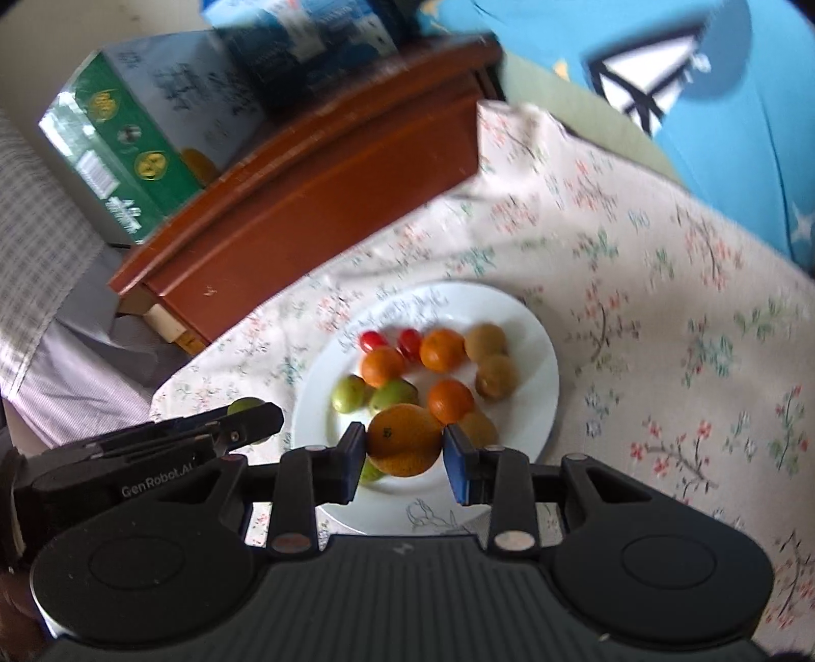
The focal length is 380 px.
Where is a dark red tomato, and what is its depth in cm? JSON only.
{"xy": [408, 343], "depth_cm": 28.5}
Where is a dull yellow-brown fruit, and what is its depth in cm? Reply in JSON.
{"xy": [496, 378], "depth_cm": 23.0}
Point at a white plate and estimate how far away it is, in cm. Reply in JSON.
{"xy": [420, 504], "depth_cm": 21.5}
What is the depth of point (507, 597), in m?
0.043
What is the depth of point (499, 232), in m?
0.343
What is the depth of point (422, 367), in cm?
28.6
